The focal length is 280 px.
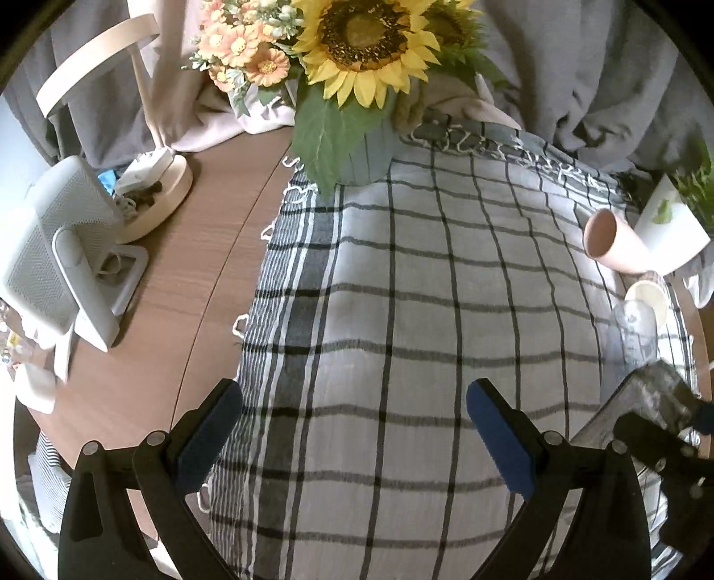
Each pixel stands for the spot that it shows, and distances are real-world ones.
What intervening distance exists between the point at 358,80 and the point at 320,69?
2.6cm

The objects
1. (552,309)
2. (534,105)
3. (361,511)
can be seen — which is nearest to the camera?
(361,511)

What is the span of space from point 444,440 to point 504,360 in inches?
3.43

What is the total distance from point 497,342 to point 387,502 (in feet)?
0.534

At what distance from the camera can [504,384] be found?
0.202m

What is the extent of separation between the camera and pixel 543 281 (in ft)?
0.815

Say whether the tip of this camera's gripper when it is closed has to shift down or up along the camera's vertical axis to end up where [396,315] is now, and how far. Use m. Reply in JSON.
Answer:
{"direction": "up", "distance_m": 0.023}

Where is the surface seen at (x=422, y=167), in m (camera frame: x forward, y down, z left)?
(0.329, -0.181, -0.091)

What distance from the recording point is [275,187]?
0.319 metres

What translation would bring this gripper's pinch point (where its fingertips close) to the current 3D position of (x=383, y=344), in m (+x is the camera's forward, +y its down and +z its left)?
(0.089, -0.001, -0.024)

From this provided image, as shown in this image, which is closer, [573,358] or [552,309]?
[573,358]

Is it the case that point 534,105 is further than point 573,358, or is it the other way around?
point 534,105

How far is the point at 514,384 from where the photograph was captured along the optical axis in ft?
0.661

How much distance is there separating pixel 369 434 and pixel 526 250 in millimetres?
258

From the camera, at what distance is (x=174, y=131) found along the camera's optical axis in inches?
14.04

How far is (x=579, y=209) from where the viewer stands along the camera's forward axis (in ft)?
1.005

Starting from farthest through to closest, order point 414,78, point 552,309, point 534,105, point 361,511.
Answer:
1. point 534,105
2. point 552,309
3. point 414,78
4. point 361,511

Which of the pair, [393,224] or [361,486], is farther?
[393,224]

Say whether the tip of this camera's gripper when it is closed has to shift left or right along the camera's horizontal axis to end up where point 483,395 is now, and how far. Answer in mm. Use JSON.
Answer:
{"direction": "right", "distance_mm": 49}

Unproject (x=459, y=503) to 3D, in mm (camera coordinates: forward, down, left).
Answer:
(159, 157, -82)

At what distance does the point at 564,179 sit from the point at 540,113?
0.398ft

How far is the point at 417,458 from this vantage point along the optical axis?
17.9 centimetres

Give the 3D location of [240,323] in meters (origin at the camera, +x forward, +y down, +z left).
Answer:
(0.235, 0.019, 0.104)

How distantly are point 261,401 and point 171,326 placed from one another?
131 millimetres

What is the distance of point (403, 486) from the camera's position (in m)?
0.170

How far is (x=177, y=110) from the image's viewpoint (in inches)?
12.95

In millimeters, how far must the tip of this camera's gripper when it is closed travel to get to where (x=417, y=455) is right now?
107
